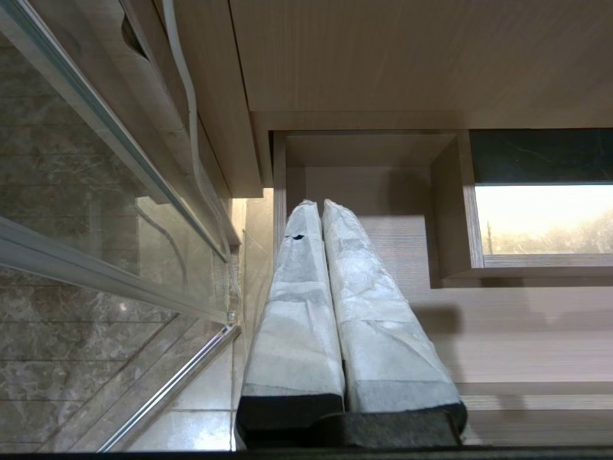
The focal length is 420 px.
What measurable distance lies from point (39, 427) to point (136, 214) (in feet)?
2.194

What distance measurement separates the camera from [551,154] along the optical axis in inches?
30.33

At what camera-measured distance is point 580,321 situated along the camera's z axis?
66.5cm

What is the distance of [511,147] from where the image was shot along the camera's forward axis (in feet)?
2.524

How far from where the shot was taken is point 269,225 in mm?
944

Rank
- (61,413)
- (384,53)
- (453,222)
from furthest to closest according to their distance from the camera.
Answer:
(61,413) > (453,222) > (384,53)

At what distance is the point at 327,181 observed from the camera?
702 millimetres

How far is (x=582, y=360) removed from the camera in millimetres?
649

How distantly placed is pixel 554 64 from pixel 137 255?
442 millimetres

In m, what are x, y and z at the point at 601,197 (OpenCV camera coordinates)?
(0.509, -0.056, 0.748)

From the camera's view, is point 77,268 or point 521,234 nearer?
point 77,268

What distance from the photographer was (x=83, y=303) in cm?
83.4

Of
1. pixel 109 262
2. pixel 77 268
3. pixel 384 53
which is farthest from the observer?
pixel 384 53

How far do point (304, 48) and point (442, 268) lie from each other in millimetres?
423

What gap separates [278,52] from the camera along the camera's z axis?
381mm

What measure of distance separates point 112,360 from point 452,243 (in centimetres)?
68.4

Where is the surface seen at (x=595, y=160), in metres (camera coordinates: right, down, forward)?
(0.512, -0.123, 0.770)

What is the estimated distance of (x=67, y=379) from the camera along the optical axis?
79.0 centimetres

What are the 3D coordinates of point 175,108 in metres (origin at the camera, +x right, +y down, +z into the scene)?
(-0.125, -0.113, 0.380)

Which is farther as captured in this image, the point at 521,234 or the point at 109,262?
the point at 521,234

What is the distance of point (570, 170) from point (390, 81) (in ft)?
1.663

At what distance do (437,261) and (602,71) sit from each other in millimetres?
333

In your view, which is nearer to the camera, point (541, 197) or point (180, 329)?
point (541, 197)
